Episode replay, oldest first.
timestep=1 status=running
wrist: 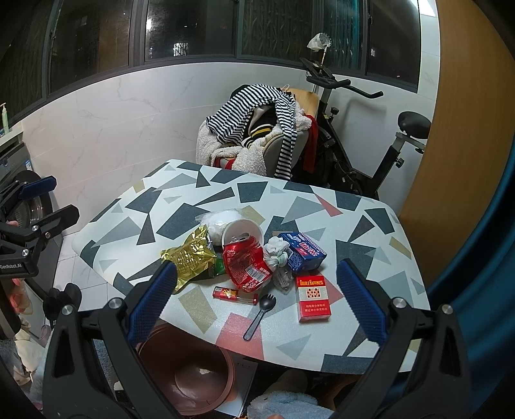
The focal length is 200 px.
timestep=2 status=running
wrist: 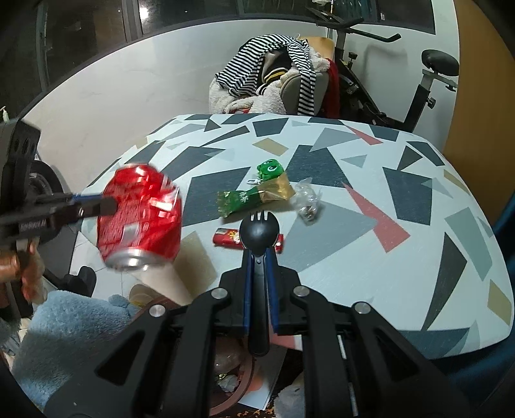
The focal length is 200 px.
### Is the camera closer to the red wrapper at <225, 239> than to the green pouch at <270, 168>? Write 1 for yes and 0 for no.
1

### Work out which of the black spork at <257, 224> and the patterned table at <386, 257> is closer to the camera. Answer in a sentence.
The black spork is nearer.

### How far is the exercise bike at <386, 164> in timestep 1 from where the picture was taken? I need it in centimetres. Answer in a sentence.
The depth is 86.7 centimeters.

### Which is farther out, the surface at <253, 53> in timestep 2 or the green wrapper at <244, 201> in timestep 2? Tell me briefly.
Probably the surface at <253, 53> in timestep 2.

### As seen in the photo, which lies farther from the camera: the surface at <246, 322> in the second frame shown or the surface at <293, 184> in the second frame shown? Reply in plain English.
The surface at <293, 184> in the second frame shown, I'd say.

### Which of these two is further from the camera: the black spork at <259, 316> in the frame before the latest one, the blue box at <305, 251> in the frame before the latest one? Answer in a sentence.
It would be the blue box.

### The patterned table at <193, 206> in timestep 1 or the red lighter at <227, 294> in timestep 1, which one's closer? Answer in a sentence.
The red lighter is in front.

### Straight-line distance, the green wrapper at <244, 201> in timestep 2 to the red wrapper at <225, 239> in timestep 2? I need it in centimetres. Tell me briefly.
Roughly 5.8 centimeters in a straight line.

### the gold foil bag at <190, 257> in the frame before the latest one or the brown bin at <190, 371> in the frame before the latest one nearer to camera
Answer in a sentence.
The gold foil bag is the nearer one.

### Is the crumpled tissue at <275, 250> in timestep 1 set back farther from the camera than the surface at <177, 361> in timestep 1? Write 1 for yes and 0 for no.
0

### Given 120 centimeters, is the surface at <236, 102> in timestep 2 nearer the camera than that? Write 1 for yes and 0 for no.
1

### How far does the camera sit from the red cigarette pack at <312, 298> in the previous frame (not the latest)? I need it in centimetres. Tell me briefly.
Roughly 32.0 centimeters.

